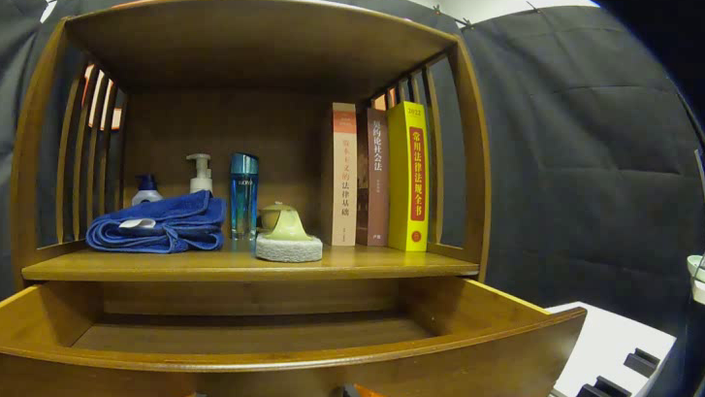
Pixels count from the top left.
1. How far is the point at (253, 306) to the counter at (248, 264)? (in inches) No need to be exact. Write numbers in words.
seven inches
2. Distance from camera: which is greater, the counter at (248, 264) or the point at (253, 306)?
the point at (253, 306)
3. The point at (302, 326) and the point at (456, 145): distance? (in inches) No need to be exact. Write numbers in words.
thirty-nine inches
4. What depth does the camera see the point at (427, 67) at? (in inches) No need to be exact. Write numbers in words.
twenty-one inches
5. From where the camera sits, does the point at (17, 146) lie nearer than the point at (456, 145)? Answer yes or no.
yes
